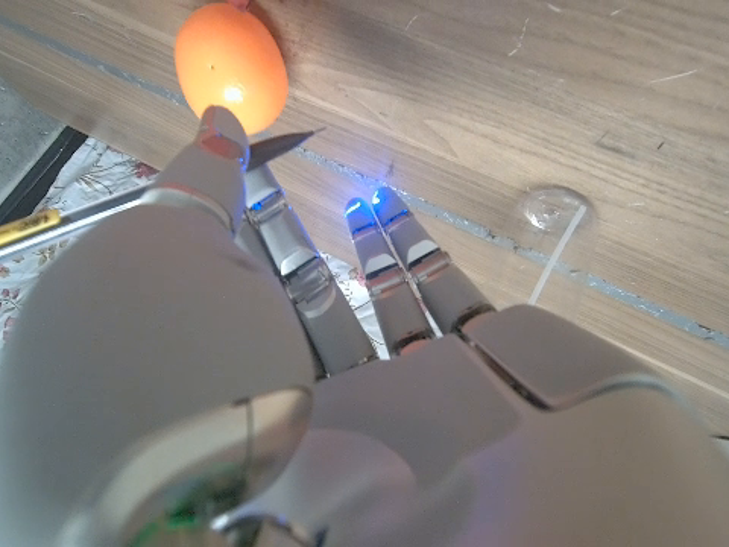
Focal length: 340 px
[request] In the actual world, point (x=495, y=237) is how far from point (x=524, y=202)?
[reply] About 6.3 cm, straight-line.
[request] In the actual world, point (x=641, y=351) is how far from point (x=567, y=421)?
[reply] About 44.2 cm, straight-line.
[request] In the actual world, point (x=538, y=151) is how far from point (x=694, y=404)?
[reply] About 43.7 cm, straight-line.
[request] What's the distance from my viewpoint to point (x=524, y=202)?
[reply] Somewhere near 27.6 cm.
[request] Depth to point (x=641, y=351), please.
[reply] Its depth is about 39.5 cm.
[request] Point (x=567, y=421) closer than 7 cm to the lens? Return a boolean.
[reply] true
[request] Give me the depth of point (x=495, y=237).
[reply] Close to 33.6 cm.
[request] Tell me: point (x=538, y=151) or point (x=128, y=161), which is nearer the camera?
[reply] The nearer one is point (x=538, y=151).
